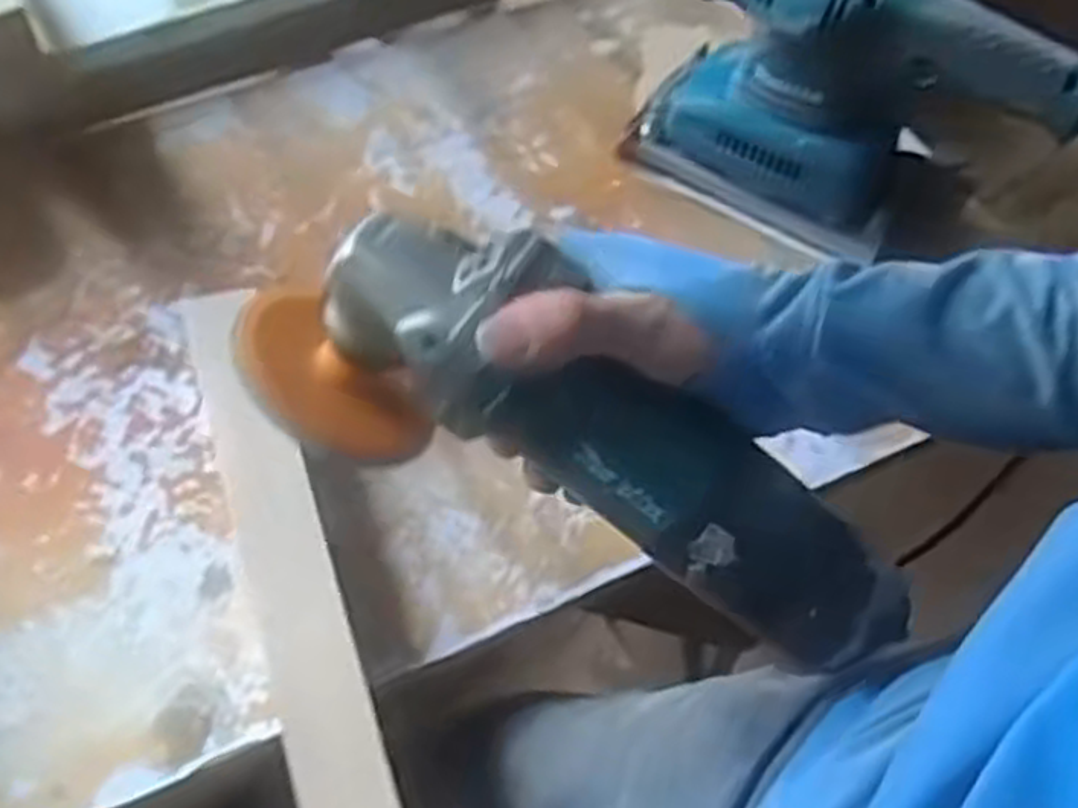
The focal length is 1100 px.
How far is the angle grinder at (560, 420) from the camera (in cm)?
43.7
